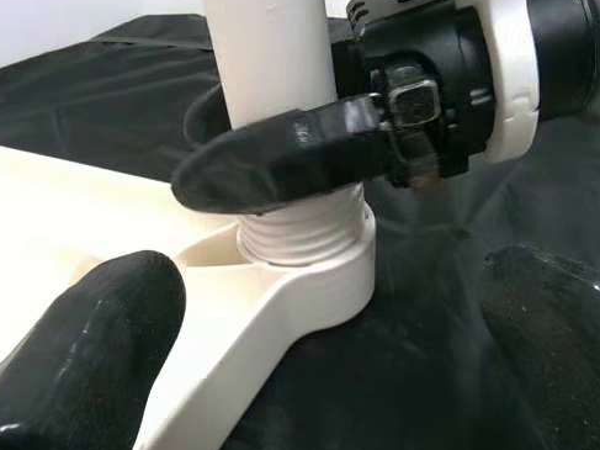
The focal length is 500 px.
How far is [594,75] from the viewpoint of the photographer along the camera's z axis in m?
0.14

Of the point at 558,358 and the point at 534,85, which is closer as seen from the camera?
the point at 558,358

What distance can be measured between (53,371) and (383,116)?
108 mm

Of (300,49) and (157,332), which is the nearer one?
(157,332)

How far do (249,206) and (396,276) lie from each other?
0.10 metres

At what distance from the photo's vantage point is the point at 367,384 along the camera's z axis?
185mm

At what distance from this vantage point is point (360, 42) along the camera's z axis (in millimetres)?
147

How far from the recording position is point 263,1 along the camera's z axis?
5.69 inches

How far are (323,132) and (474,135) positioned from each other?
0.04 metres

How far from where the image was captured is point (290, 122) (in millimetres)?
140

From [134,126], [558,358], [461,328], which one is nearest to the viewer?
[558,358]

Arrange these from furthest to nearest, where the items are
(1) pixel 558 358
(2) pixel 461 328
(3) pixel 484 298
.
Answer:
(2) pixel 461 328, (3) pixel 484 298, (1) pixel 558 358

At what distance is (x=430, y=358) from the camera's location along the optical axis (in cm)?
19.0

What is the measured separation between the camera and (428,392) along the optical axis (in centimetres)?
17.8

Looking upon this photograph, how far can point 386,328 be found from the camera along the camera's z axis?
20.5cm

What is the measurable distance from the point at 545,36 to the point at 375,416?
0.13 metres

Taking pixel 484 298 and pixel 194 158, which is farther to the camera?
pixel 194 158

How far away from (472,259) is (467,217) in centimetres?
3.3

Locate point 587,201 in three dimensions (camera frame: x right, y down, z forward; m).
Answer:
(0.147, -0.012, 0.258)

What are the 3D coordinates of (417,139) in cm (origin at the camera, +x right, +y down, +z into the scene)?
(3.3, -2.4, 14.2)

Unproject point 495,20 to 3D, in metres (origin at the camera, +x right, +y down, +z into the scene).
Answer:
(0.051, -0.053, 0.133)

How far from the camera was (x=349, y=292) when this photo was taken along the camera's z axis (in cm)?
19.8

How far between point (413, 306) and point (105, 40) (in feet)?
1.85
